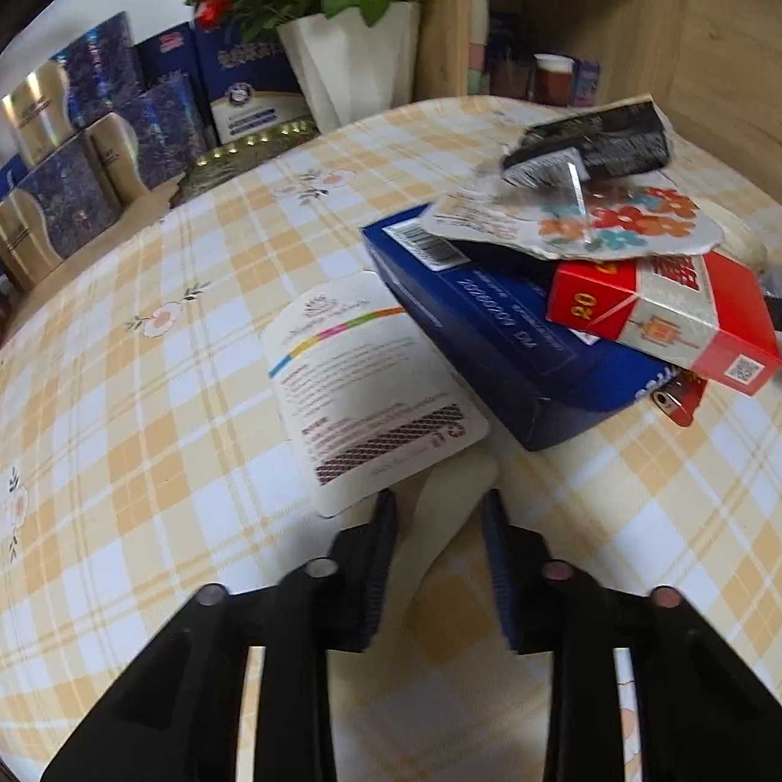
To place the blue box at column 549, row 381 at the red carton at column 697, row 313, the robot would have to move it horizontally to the right in the image.
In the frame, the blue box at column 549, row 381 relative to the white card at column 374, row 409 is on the right.
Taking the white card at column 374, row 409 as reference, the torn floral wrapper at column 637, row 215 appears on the right side in the photo.
